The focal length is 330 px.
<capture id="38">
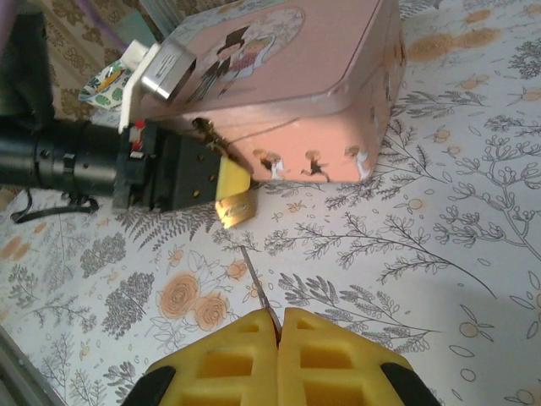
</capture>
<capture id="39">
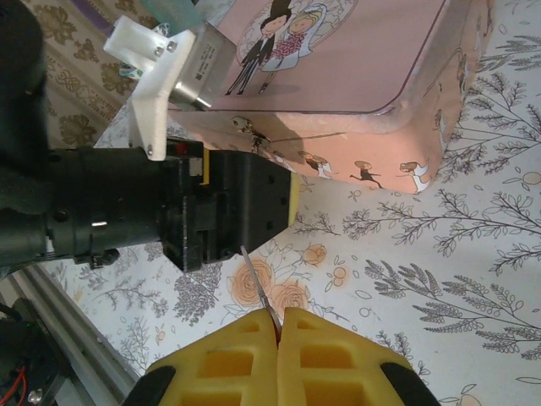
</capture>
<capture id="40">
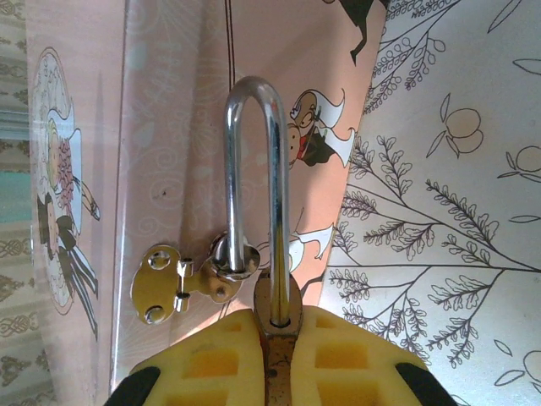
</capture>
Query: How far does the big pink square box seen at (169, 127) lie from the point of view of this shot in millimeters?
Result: 75 mm.
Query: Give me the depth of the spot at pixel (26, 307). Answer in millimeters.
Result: 603 mm.
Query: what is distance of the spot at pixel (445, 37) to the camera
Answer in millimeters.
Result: 100 mm.
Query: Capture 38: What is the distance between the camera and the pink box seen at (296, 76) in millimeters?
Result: 231 mm.
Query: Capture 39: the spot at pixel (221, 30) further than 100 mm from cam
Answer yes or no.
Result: Yes.
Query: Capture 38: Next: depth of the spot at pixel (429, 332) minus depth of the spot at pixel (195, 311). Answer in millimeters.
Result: -80 mm.
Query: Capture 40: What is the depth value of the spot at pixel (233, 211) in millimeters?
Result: 83 mm.
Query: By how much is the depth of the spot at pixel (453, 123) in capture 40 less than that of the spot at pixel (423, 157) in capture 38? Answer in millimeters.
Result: 156 mm.
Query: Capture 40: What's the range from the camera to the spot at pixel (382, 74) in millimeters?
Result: 116 mm.
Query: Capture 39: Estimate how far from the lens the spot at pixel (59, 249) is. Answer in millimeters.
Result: 150 mm.
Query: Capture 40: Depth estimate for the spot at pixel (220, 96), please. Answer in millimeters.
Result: 81 mm.
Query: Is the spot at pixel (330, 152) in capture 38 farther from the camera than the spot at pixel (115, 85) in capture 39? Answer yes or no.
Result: No.
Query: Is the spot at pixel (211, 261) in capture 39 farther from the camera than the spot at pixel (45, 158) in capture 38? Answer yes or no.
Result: No.
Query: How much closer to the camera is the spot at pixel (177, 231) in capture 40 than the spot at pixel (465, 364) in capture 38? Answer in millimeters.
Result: 84 mm.
